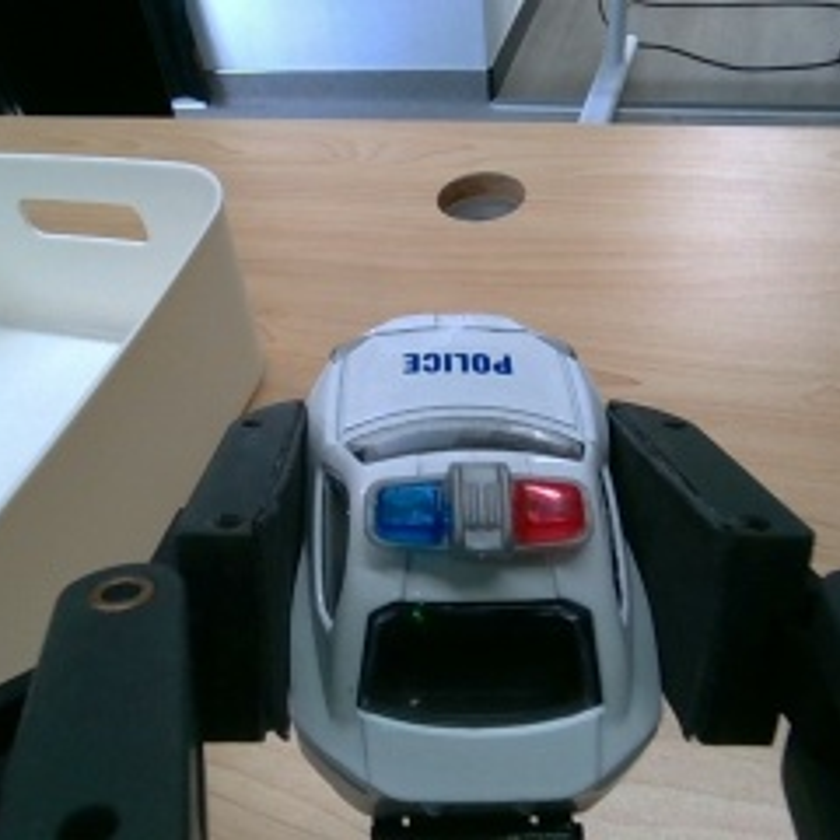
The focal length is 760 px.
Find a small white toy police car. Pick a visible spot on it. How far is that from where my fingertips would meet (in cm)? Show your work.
Where the fingertips would meet: at (450, 463), depth ≈ 11.2 cm
Small white toy police car: at (477, 673), depth ≈ 7.8 cm
Forward = object depth - fingertip depth = 7.8 - 11.2 = -3.4 cm
Right of the fingertips ≈ 0.0 cm
Down from the fingertips ≈ 2.0 cm
Straight-line distance = sqrt(forward^2 + right^2 + down^2) = sqrt((-3.4)^2 + 0.0^2 + 2.0^2) = 3.9 cm
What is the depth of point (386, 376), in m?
0.094
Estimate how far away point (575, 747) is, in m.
0.072
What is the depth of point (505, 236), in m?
0.401
